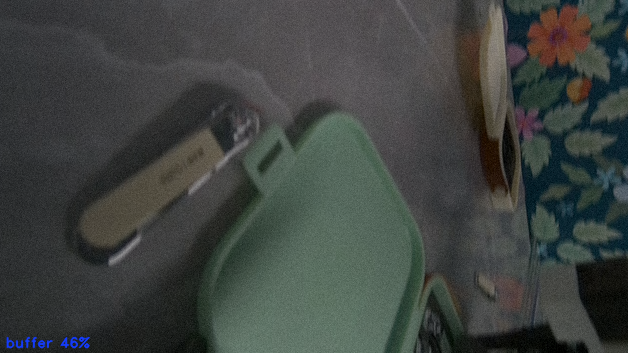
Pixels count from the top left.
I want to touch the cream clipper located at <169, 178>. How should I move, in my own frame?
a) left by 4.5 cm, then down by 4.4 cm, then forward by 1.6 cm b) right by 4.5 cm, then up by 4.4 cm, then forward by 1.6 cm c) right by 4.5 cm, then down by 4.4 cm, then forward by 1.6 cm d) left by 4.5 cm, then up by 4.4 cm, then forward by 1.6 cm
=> d)
